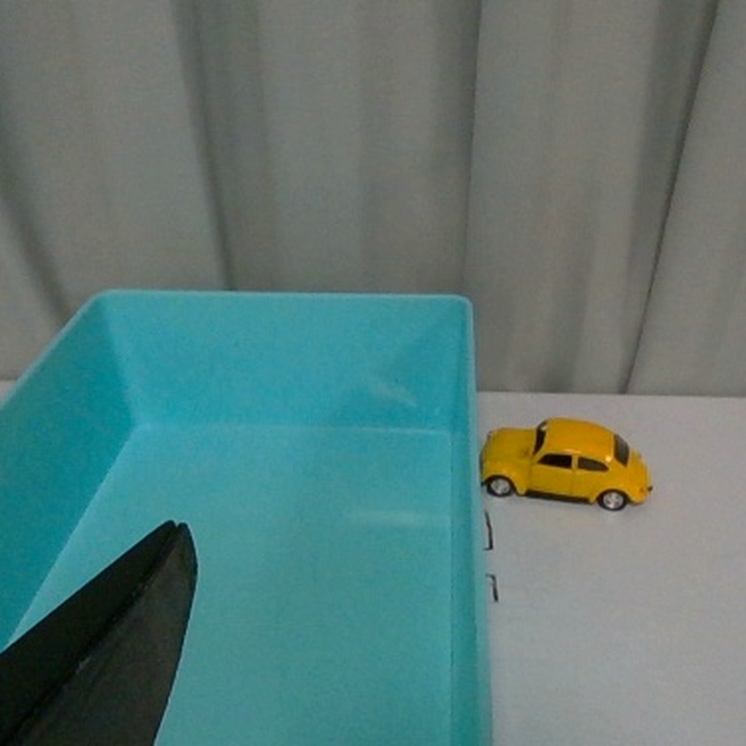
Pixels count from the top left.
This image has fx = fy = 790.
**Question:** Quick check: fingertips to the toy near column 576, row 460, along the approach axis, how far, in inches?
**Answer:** ~12.1 inches

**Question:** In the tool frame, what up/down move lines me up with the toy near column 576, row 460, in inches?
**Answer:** 8.7 inches down

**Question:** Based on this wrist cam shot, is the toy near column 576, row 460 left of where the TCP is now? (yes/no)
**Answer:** no

